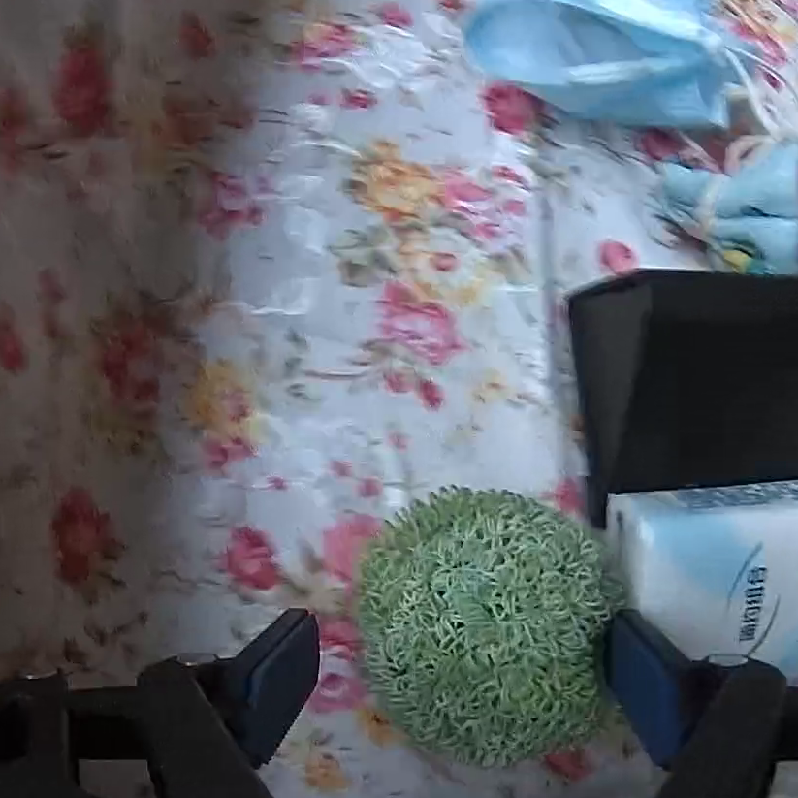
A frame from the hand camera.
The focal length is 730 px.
**Question:** From which side should air be blown at the floral cloth located at (93, 233) to move it toward the photo's middle, left or right?
**Answer:** left

**Question:** To get the blue mask located at (597, 48) more centred, should the arm rotate the camera a bit left?
**Answer:** no

